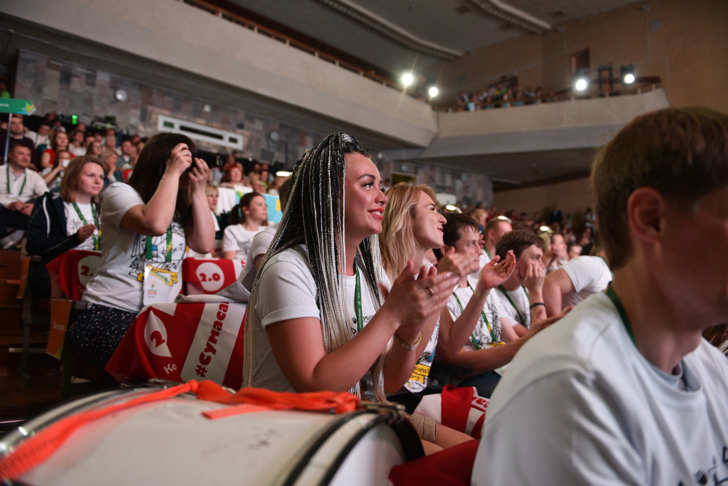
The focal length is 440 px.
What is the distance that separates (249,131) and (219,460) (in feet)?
40.2

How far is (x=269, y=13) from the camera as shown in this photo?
13938 mm

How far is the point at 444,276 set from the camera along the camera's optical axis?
1.19 metres

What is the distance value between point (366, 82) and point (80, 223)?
36.5 ft

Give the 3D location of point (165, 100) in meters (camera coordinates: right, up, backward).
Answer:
(-4.73, 3.42, -10.57)

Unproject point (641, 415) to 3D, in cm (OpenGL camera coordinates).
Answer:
(40, -25, -64)

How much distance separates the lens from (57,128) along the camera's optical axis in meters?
7.06

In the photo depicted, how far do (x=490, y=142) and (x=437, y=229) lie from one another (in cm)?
1328

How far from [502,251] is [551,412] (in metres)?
2.69

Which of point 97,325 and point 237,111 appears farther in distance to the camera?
point 237,111

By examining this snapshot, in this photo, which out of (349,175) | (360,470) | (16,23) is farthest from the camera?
(16,23)

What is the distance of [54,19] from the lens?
7789 mm

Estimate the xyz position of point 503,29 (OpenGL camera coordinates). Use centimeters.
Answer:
(511, 785, -1625)

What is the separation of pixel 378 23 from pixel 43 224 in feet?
47.1

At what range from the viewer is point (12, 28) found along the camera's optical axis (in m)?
7.89

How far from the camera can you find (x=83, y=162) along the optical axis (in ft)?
10.0

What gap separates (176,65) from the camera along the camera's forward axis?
9.30m

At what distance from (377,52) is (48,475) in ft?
58.7

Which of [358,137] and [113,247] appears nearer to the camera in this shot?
[113,247]

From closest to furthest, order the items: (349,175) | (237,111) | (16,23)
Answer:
1. (349,175)
2. (16,23)
3. (237,111)

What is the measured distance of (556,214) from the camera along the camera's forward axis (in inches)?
645

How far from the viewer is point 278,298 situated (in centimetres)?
119

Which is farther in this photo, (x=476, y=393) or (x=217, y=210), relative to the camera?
(x=217, y=210)
